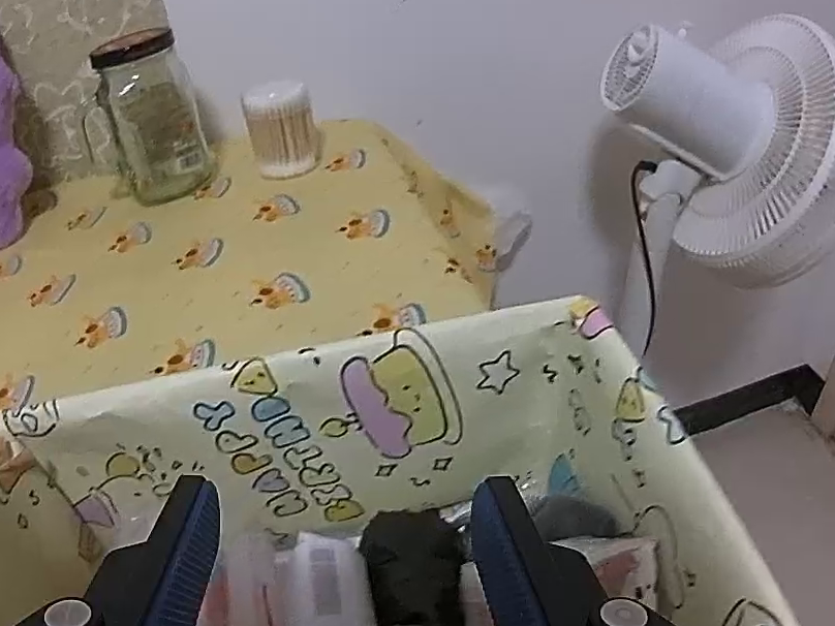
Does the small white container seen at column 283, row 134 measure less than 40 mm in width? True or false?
false
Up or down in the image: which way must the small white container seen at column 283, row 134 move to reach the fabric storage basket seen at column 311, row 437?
down
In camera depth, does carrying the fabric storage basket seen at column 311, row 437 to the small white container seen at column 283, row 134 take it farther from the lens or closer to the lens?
farther
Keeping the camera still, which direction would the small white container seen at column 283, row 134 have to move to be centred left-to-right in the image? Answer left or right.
right
